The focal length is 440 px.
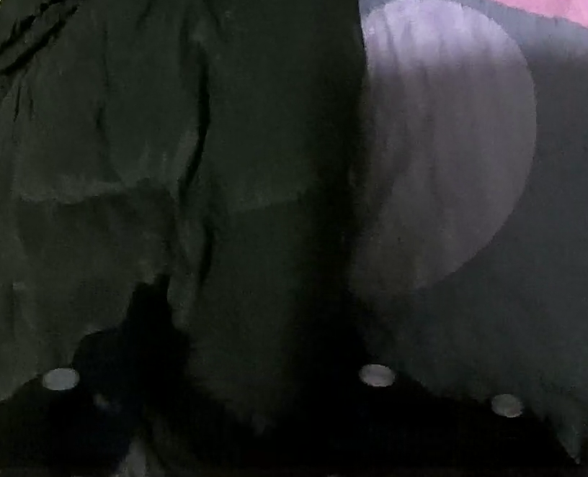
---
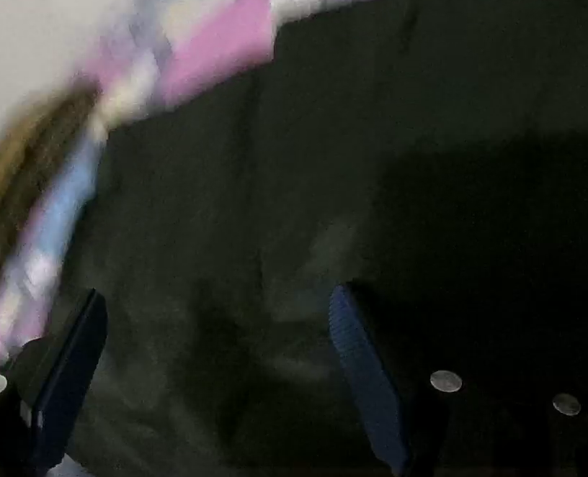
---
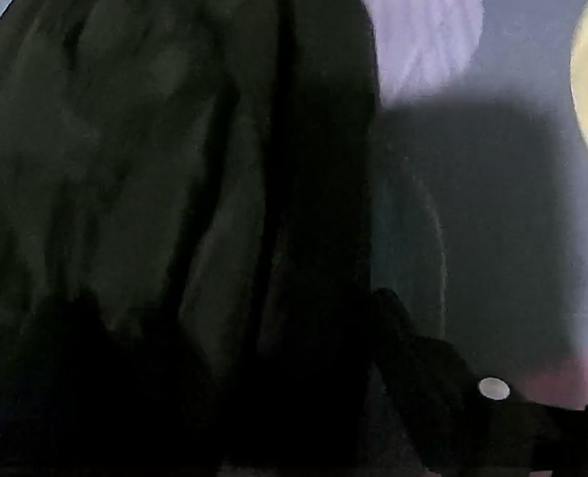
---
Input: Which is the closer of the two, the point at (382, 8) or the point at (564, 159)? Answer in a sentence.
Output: The nearer one is the point at (564, 159).
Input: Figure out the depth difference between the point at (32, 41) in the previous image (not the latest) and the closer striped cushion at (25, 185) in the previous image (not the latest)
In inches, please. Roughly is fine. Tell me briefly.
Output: Around 15 inches, I think.
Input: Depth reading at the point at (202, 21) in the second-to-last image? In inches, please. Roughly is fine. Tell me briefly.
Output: 19 inches from the camera.
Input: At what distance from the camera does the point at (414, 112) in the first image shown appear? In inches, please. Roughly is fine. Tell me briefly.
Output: Close to 4 inches.
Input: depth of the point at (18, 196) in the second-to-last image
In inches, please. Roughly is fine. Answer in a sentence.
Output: That's 23 inches.
